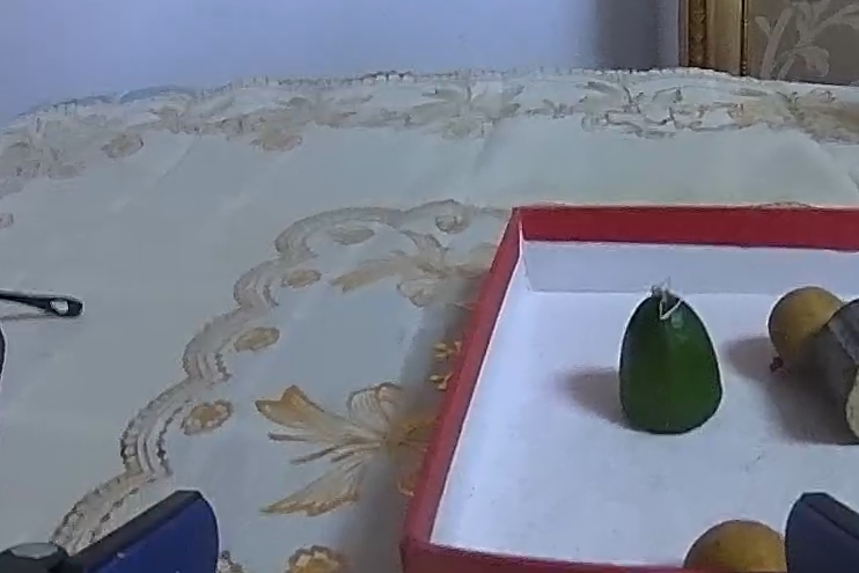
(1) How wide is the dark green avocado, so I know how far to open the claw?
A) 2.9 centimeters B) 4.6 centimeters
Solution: A) 2.9 centimeters
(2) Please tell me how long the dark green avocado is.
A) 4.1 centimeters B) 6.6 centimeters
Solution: A) 4.1 centimeters
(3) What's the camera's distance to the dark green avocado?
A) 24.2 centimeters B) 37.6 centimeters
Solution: A) 24.2 centimeters
